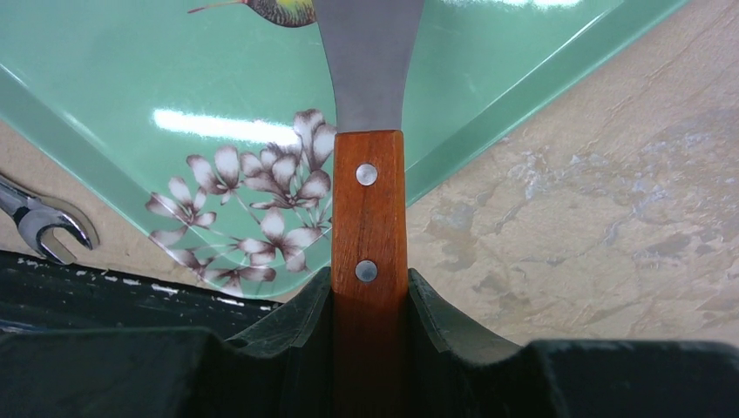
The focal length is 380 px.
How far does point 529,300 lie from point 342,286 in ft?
0.57

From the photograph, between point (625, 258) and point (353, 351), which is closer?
point (353, 351)

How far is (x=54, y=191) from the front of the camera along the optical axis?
229mm

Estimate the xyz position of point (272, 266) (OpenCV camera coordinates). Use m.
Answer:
(-0.065, 0.033, 0.237)

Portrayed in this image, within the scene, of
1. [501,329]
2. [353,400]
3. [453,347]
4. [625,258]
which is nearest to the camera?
[453,347]

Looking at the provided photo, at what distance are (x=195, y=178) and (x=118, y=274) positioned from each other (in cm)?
10.2

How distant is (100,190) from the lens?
0.21m

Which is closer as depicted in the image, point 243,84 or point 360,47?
point 360,47

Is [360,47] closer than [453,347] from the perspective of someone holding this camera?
No

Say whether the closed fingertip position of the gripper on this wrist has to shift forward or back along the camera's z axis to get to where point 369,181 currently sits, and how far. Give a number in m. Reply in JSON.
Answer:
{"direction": "back", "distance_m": 0.039}

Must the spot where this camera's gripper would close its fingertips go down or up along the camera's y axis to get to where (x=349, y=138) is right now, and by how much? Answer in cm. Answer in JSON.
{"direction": "up", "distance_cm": 4.8}

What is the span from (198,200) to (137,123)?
5.1 centimetres

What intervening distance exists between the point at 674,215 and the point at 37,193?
0.37 metres

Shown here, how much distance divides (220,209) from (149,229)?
4.1 cm

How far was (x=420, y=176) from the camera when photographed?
0.666 ft

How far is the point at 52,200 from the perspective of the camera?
0.23 meters

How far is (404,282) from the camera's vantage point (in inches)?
4.28

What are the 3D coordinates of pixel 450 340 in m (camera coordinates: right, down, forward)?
(0.015, 0.026, 0.078)

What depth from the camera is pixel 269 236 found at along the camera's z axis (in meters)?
0.23

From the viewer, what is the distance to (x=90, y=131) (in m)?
0.21

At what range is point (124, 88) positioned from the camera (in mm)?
194

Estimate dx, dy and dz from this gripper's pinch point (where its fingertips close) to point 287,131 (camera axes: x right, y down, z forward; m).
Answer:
(-0.045, -0.070, 0.049)

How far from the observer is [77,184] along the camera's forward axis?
0.23 metres

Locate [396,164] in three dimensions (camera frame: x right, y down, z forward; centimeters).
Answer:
(0.6, -1.4, 10.9)

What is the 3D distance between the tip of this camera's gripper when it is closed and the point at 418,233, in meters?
0.08

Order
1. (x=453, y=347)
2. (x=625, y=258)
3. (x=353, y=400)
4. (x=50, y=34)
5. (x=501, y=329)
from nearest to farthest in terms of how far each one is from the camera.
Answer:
(x=453, y=347) < (x=353, y=400) < (x=50, y=34) < (x=625, y=258) < (x=501, y=329)

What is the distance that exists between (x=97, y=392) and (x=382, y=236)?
82 mm
